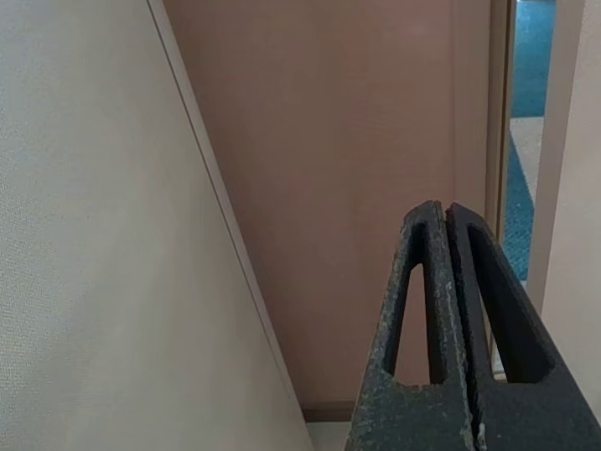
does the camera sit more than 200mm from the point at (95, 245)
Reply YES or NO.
YES.
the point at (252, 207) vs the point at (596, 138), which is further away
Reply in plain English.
Comparing the point at (252, 207) with the point at (596, 138), the object at greater depth is the point at (252, 207).
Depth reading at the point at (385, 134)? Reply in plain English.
The picture puts the point at (385, 134) at a depth of 643mm.
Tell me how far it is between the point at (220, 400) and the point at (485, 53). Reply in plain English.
A string stretched from the point at (220, 400) to the point at (485, 53) would measure 442mm.
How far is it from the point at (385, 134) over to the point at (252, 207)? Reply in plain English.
Taking depth into account, the point at (385, 134) and the point at (252, 207) are 195mm apart.
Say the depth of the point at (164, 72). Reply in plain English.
The point at (164, 72) appears at a camera distance of 519mm.
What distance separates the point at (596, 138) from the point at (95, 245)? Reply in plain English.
The direct distance between the point at (596, 138) and the point at (95, 245) works out to 405mm.
